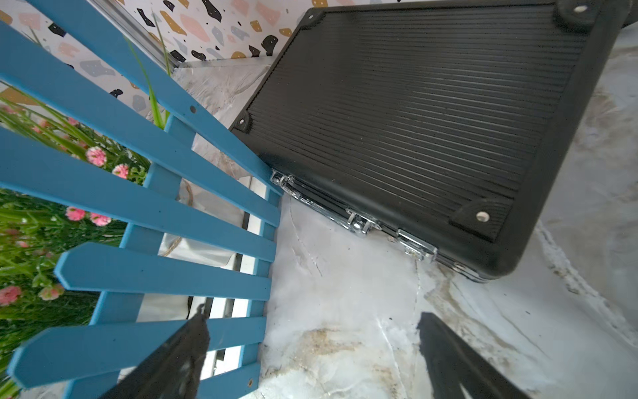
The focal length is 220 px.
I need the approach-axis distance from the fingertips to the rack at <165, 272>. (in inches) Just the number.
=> 1.8
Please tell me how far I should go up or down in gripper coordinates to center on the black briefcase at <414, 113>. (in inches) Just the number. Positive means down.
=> -2.5
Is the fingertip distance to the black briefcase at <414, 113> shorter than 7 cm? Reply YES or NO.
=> NO
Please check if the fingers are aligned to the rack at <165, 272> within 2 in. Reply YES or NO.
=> NO
